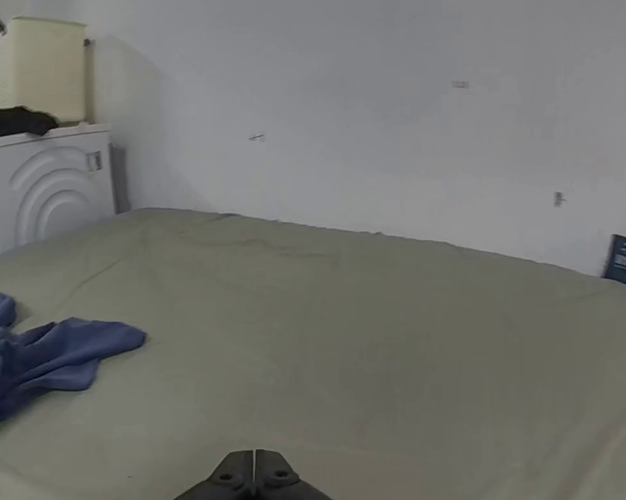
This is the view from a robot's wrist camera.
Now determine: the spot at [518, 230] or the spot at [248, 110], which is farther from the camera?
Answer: spot at [248, 110]
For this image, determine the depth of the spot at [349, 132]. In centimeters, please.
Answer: 111.3
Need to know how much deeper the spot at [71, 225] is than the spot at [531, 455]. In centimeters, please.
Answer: 82.5
